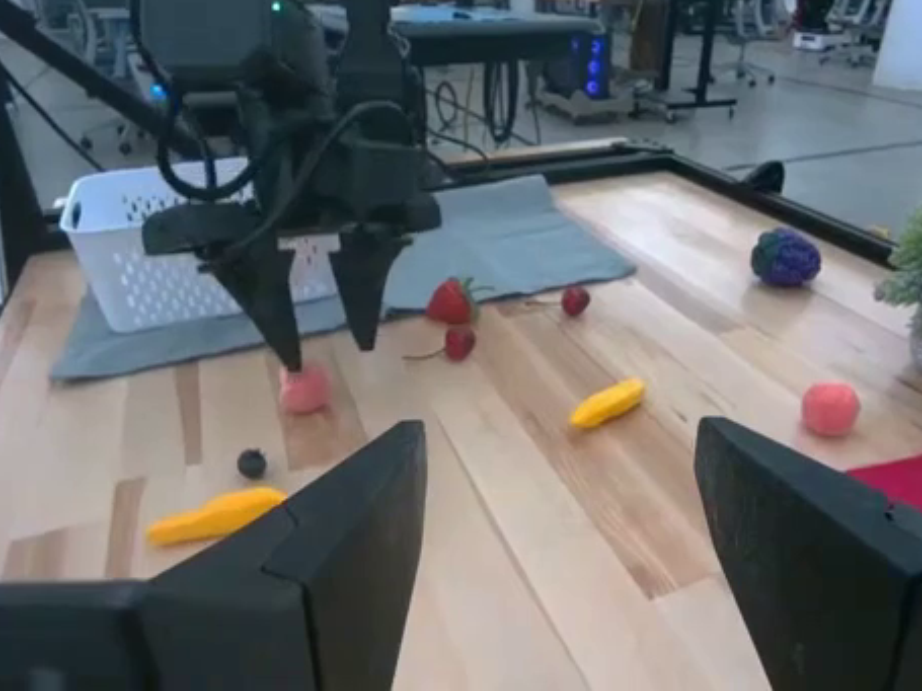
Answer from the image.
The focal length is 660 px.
Suppose two grippers wait at opposite side edges of the image. Which one, right or left, has the shorter reach to the pink toy fruit at 829,406?
Answer:
right
If a loop walks image rows from top to bottom, which of the pink toy fruit at 829,406 or the small dark red fruit at 576,298 does it hit first?
Answer:
the small dark red fruit
Turn this photo 90° to the right: does the small dark red fruit at 576,298 end up above or below the pink toy fruit at 829,406?
Answer:
above
Trimming the picture strip by strip from its bottom, does the small dark red fruit at 576,298 survive longer than the pink toy fruit at 829,406?
Answer:
yes
